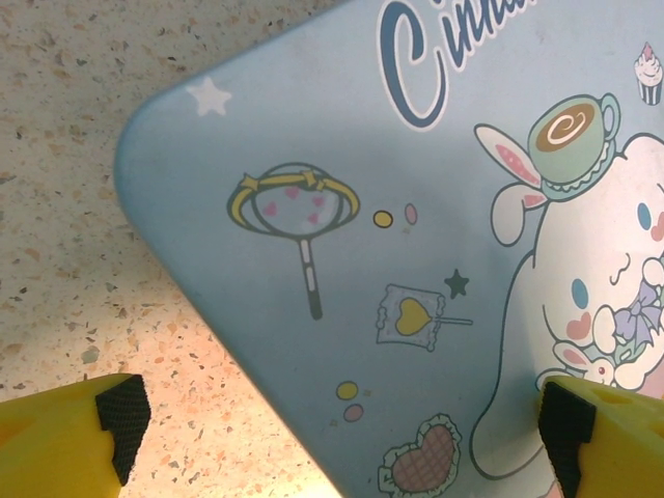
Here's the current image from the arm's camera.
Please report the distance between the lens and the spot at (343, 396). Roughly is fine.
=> 75 mm
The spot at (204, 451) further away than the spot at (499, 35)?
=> yes
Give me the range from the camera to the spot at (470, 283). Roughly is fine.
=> 83 mm
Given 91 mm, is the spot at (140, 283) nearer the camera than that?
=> no
